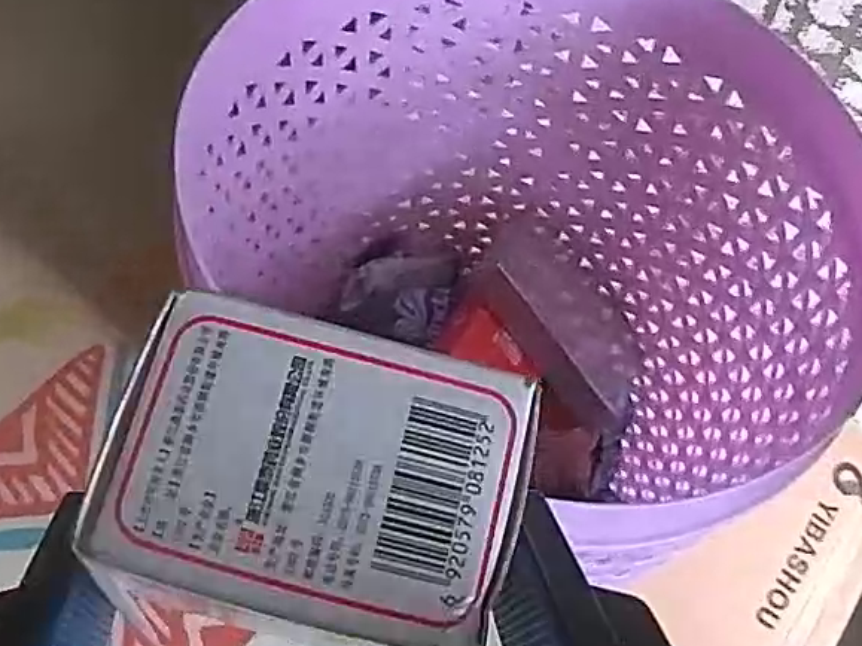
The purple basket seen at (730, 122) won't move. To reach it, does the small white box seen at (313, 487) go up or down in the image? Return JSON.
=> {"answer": "up"}
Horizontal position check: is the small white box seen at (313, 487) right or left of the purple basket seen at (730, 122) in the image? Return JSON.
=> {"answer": "left"}
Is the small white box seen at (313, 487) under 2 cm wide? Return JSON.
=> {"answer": false}
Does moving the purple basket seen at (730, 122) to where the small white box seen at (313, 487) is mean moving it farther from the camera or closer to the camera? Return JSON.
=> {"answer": "closer"}
